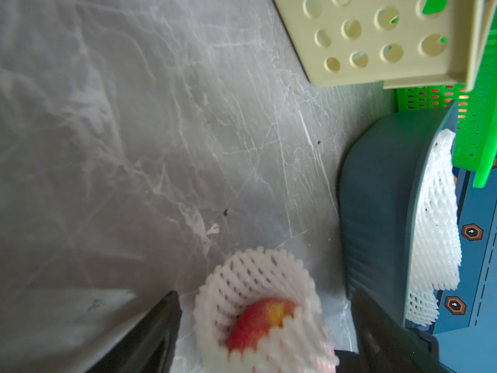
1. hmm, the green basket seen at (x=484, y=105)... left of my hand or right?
right
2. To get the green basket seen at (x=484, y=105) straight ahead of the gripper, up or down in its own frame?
up
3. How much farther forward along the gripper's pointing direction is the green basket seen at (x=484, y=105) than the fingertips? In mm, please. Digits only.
141
